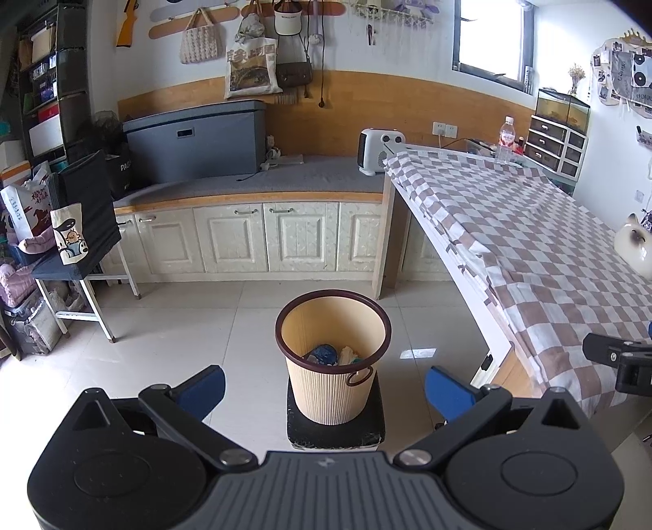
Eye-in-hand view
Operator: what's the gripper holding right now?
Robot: nothing, it's empty
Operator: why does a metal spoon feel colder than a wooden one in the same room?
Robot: metal conducts heat away from your hand faster than wood does.
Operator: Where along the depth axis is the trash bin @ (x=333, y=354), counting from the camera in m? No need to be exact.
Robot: The distance between the lens and the trash bin @ (x=333, y=354) is 0.8 m.
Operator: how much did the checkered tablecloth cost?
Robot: i can't tell its price from a photo.
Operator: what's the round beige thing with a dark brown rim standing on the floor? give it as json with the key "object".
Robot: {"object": "trash bin"}
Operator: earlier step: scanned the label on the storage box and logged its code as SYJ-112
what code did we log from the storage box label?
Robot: SYJ-112
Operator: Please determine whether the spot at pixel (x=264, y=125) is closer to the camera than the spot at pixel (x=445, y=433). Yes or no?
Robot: no
